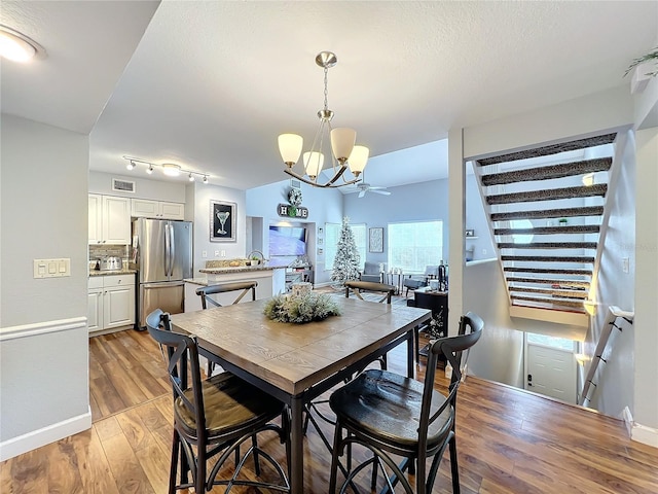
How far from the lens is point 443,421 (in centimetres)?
122

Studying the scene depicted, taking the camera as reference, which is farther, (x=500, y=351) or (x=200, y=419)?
(x=500, y=351)

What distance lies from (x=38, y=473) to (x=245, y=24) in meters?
2.73

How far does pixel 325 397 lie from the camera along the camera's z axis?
2.46 meters

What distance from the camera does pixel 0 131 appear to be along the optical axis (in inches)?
67.4

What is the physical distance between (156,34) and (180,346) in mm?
1596

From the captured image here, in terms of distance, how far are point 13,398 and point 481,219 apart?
8008 millimetres

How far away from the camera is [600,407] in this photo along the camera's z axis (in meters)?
3.10

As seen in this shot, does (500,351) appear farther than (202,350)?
Yes

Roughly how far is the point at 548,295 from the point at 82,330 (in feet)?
17.6

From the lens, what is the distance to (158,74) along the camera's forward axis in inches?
73.1

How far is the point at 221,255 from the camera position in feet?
17.9

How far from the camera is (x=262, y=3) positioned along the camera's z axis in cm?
131

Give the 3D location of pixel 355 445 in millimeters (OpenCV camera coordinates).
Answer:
(174, 1310, 1893)

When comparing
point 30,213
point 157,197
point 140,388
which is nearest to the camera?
point 30,213

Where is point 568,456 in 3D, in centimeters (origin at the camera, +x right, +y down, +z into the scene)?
(146, 128, 175)

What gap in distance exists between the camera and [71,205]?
1.96 m

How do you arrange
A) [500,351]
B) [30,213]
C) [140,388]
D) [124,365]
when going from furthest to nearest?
1. [500,351]
2. [124,365]
3. [140,388]
4. [30,213]

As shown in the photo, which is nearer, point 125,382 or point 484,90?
point 484,90

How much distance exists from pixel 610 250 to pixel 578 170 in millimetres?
984

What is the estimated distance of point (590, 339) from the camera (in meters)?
3.76

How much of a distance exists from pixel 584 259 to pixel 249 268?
162 inches

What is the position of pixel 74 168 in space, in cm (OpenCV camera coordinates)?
(-174, -54, 196)
